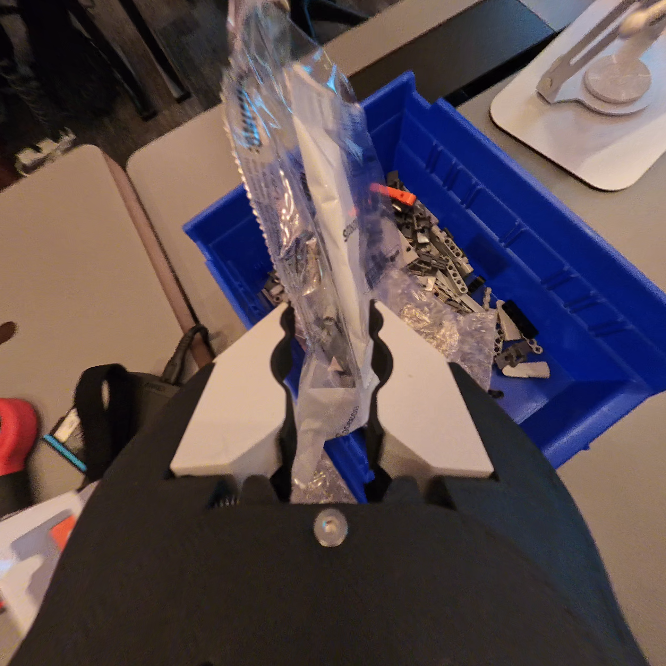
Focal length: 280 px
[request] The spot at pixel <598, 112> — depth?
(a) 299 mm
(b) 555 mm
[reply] a
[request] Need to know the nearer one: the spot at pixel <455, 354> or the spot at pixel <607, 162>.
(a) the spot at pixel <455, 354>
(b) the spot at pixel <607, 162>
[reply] a
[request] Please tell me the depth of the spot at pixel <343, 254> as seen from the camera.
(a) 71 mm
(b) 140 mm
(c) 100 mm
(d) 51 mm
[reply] b
